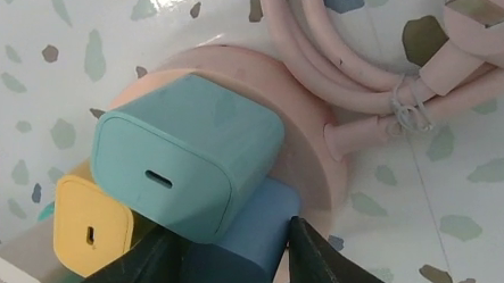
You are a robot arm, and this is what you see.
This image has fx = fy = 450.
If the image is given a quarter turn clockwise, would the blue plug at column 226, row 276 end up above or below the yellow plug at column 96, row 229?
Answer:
Below
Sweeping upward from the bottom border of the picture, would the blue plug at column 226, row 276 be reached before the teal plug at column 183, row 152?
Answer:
Yes
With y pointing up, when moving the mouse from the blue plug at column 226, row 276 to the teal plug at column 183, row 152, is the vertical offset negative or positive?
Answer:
Positive
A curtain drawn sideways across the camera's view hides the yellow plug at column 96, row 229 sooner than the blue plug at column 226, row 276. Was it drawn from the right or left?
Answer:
Left
